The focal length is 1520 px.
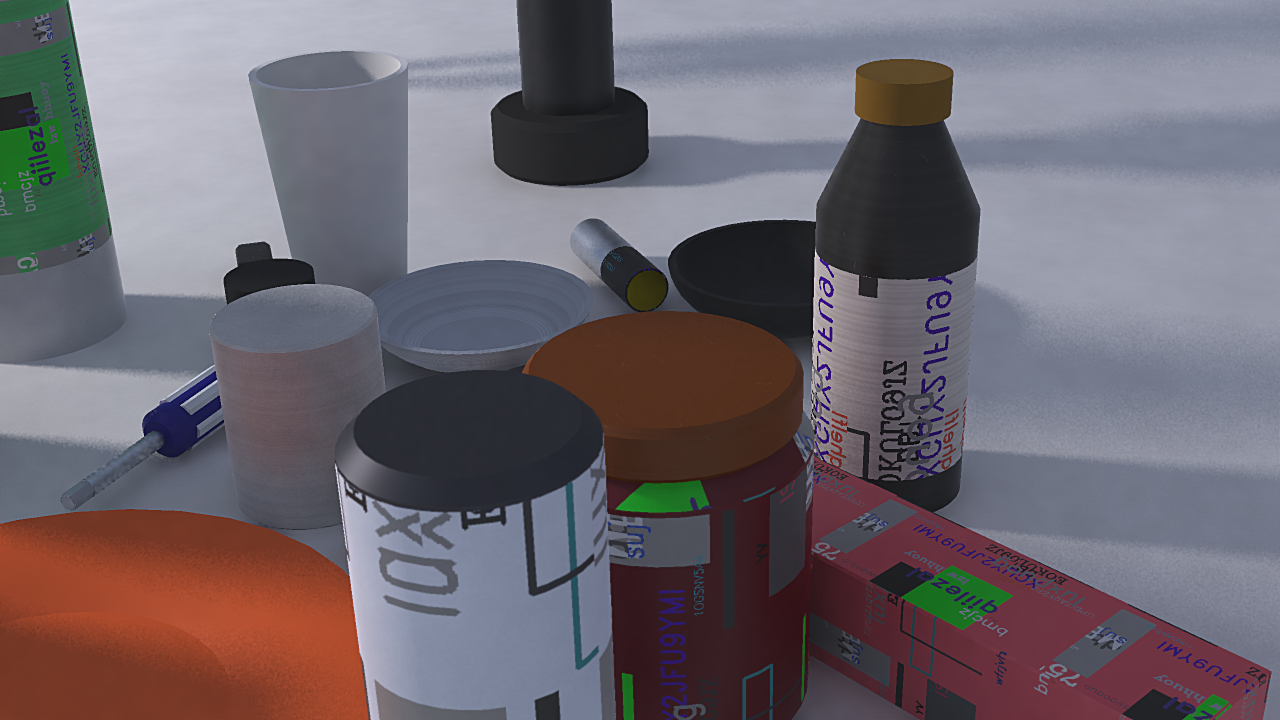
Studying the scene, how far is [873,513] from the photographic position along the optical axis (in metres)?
0.450

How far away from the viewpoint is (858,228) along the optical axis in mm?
475

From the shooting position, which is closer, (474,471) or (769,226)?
(474,471)

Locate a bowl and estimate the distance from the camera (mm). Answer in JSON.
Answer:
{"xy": [478, 313], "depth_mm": 667}

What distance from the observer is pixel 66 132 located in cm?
62.5

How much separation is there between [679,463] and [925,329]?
0.152 metres

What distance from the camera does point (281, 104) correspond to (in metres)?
0.624

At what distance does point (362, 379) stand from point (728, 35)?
26.87 inches

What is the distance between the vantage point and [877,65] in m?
0.481

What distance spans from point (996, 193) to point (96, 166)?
44.6 centimetres

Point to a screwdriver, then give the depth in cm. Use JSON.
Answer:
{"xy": [161, 433], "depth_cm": 55.6}

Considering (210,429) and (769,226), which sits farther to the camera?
(769,226)

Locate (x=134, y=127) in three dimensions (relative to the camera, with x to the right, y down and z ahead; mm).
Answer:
(-316, -146, 953)

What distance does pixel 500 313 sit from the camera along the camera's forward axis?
66.7 centimetres

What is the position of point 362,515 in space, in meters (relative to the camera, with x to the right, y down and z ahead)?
(-0.052, 0.029, 0.288)

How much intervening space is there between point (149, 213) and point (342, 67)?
19.1cm

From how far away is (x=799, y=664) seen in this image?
1.344 feet

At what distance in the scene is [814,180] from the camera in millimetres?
828

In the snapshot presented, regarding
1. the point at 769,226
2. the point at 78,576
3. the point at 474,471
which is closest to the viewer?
the point at 474,471
